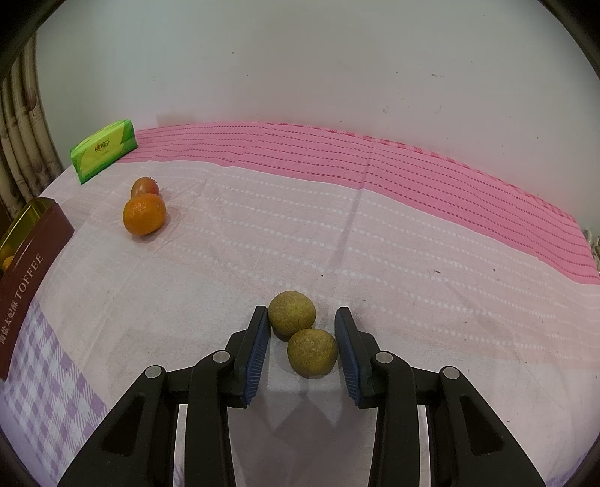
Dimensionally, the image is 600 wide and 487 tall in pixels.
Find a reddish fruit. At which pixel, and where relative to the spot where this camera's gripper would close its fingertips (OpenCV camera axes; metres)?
[144,187], offset (-0.149, -0.100, 0.047)

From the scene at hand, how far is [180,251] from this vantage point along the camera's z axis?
6.19 inches

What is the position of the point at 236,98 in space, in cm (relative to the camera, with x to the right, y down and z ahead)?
(-10.6, -25.6, 30.6)

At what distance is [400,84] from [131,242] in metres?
0.359

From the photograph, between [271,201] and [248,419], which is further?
[271,201]

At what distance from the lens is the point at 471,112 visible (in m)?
0.207

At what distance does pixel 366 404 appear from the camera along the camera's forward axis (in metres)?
0.063

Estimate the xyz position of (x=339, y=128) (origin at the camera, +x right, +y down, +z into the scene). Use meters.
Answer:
(0.057, -0.186, 0.301)

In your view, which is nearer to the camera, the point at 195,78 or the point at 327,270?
the point at 327,270

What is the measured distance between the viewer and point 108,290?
13.1cm

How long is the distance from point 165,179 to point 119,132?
0.209 meters

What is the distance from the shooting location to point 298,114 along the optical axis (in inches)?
11.98

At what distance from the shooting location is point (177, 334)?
117 mm

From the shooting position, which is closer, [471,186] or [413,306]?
[413,306]

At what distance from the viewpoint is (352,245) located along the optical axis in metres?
0.162

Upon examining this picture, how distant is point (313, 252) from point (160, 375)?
0.120m

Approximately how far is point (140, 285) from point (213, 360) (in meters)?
0.107

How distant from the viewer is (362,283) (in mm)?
142
